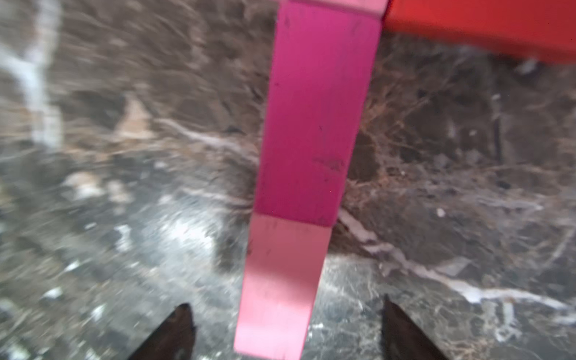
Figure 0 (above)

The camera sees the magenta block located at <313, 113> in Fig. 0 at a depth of 0.074 m.
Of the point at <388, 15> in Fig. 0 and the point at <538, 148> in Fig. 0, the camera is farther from the point at <538, 148> in Fig. 0.
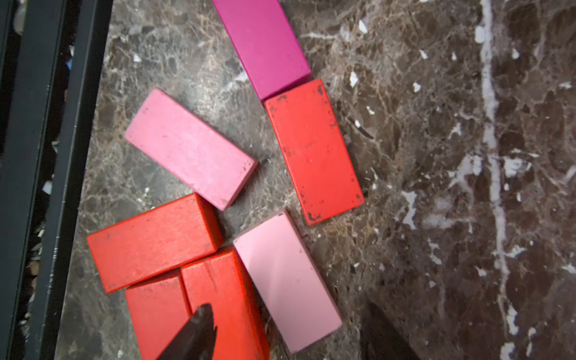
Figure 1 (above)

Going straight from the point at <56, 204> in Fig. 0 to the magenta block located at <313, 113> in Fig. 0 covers 0.115 m.
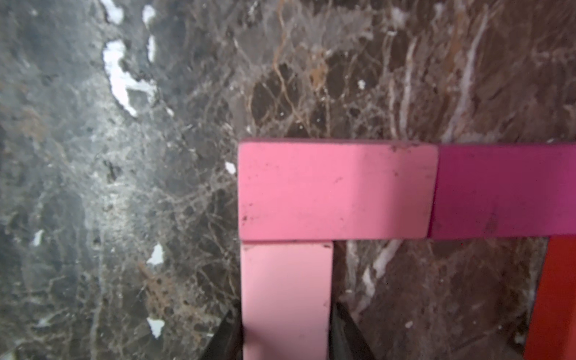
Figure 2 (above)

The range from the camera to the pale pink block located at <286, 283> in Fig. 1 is 0.123 m.
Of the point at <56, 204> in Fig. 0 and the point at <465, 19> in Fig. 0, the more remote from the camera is the point at <56, 204> in Fig. 0.
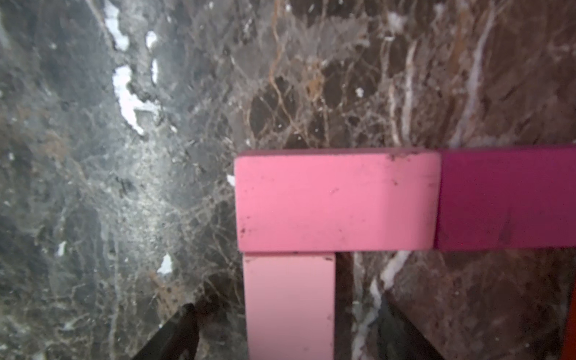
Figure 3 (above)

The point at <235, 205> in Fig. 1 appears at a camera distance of 0.136 m.
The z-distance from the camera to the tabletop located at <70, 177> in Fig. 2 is 0.082 m.
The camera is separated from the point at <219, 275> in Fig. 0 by 0.111 m.
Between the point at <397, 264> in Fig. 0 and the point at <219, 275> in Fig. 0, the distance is 0.078 m.
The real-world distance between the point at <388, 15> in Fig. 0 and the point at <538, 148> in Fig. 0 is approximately 0.073 m.
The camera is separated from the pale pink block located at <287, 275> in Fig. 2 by 0.081 m.
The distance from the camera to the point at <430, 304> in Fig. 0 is 0.110 m.
